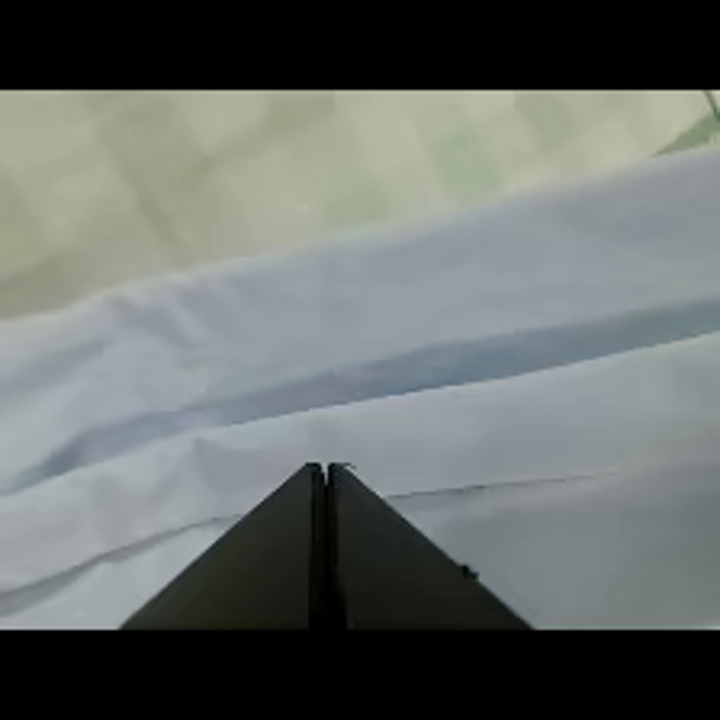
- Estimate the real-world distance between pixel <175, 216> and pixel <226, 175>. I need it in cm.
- That's roughly 3.2 centimeters.
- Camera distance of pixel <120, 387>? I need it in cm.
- Roughly 29.1 centimeters from the viewpoint.
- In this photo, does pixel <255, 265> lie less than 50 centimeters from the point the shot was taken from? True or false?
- true
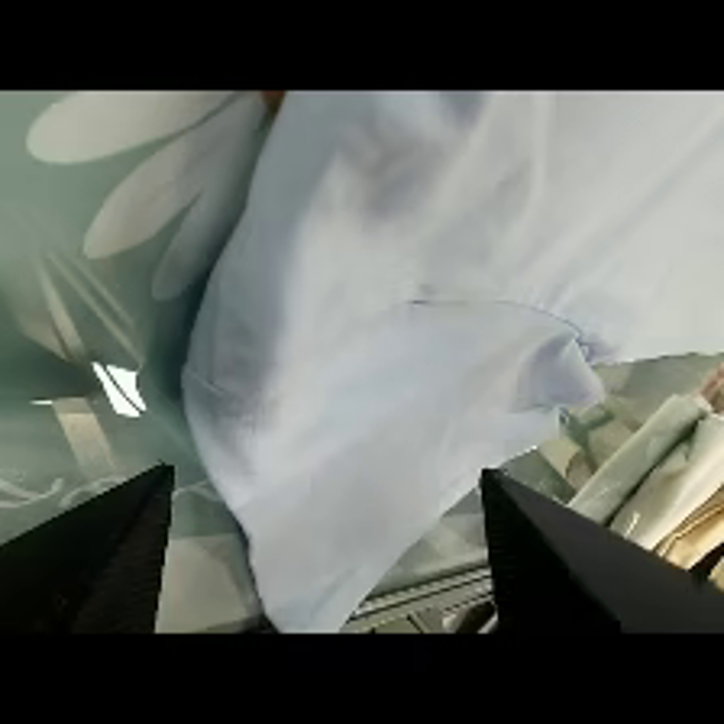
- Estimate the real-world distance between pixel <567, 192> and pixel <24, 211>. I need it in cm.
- That's roughly 18.0 centimeters.
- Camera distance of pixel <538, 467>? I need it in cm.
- Roughly 44.5 centimeters from the viewpoint.
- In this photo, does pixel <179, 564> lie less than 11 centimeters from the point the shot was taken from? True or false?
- false
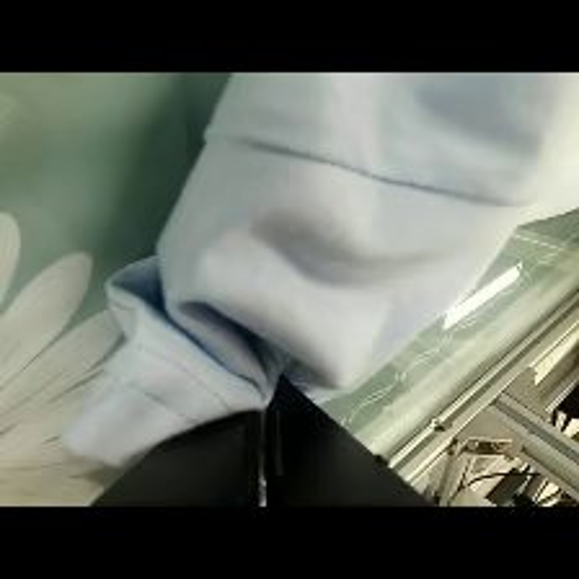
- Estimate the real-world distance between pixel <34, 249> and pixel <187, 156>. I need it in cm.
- That's roughly 3.8 centimeters.
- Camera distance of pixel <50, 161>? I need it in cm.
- Roughly 11.6 centimeters from the viewpoint.
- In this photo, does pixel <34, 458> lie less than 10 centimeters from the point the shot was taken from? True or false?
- false
